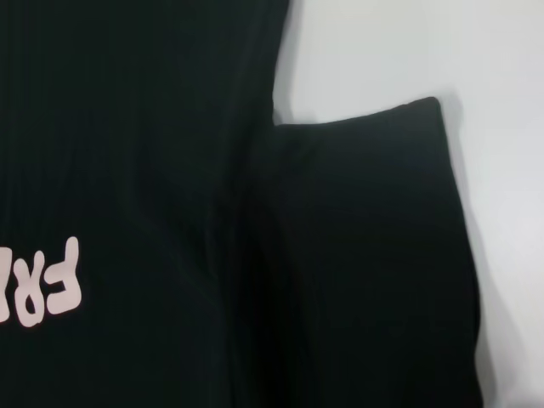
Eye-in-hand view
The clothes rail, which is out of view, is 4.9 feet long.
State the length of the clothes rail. 4.9 feet
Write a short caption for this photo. Dark shirt laid on a white surface
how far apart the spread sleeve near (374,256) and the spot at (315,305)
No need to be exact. 4 centimeters
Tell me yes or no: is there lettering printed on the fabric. Yes, there is.
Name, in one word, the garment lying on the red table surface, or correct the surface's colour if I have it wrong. White
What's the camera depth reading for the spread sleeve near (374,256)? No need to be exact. 22 centimeters
